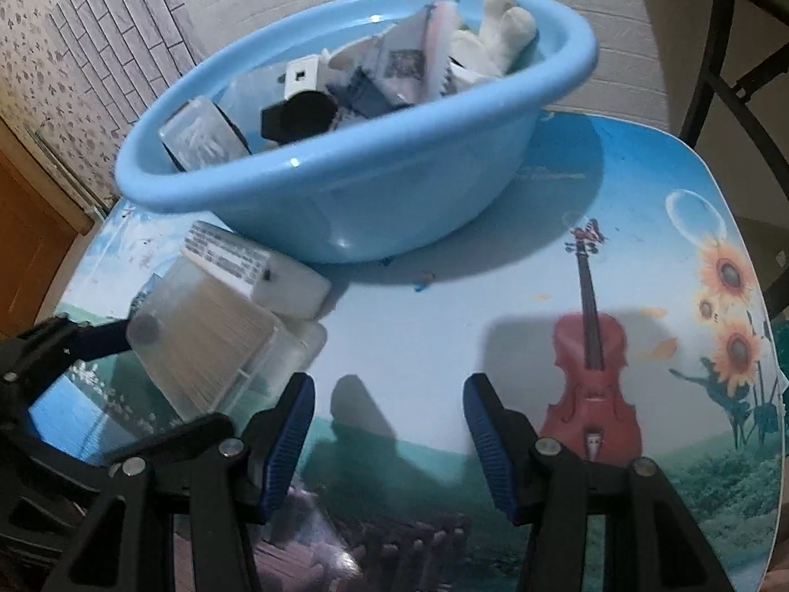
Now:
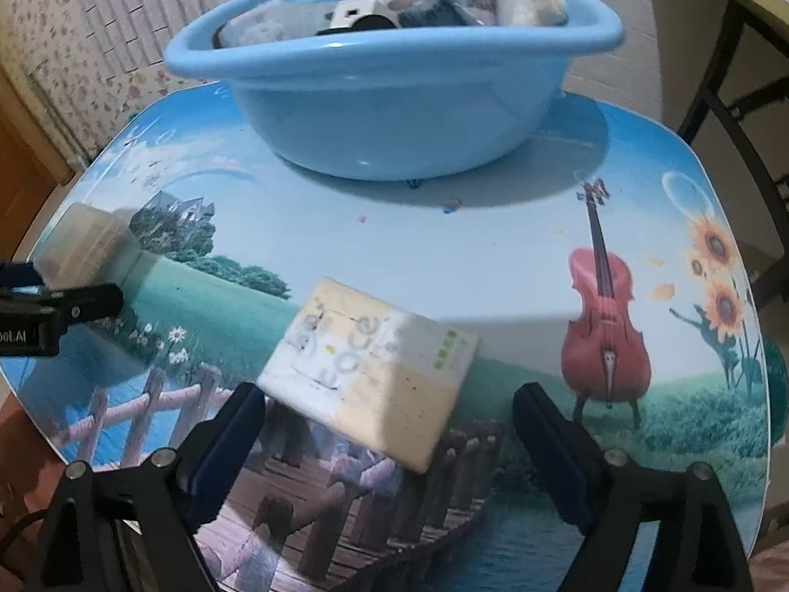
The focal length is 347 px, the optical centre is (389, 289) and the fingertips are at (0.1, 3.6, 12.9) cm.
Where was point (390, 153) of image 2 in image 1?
[353, 239]
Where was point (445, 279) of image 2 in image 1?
[416, 369]
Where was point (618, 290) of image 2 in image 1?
[609, 358]
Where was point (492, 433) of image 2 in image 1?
[459, 525]
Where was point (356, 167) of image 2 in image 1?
[323, 254]
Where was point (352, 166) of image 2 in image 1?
[319, 253]
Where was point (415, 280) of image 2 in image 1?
[386, 372]
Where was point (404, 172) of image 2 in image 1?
[373, 253]
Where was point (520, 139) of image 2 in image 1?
[499, 188]
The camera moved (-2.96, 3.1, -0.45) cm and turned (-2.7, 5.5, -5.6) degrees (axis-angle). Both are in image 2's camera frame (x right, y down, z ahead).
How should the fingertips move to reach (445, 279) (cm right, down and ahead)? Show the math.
Match in image 1: (416, 369)
Lens distortion: small
Without the rotation = (416, 369) rotated by (2.7, -5.5, 5.6) degrees = (376, 352)
Parallax in y = 352 - 279 = 73 px
Pixels from centre = 352 - 289 = 63 px
Depth = (focal length * move down - pixels from centre * move ahead) / parallax = (347 * 3.1 - 63 * (-0.45)) / 73 = (1075.7 - (-28.35)) / 73 = 1104.05 / 73 = 15.1 cm
Right of the camera = (x - centre x) * depth / focal length = (445 - 389) * 15.1 / 347 = 2.4 cm
Down from the camera = (y - centre y) * depth / focal length = (279 - 289) * 15.1 / 347 = -0.4 cm
Offset = (right, down, depth) - fingertips = (2.4, -0.4, 15.1) - (0.1, 3.6, 12.9) = (2.3, -4.0, 2.2) cm
Would the fingertips close on that exact spot? no
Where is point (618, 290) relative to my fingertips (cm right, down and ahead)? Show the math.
Match in image 1: (609, 358)
Lens distortion: too large to triangulate
Estimated depth ≈ 13.6 cm
Right of the camera ≈ 10.7 cm
Down from the camera ≈ 0.1 cm
Offset = (right, down, depth) - fingertips = (10.7, 0.1, 13.6) - (0.1, 3.6, 12.9) = (10.6, -3.5, 0.7) cm
Would the fingertips close on that exact spot? no
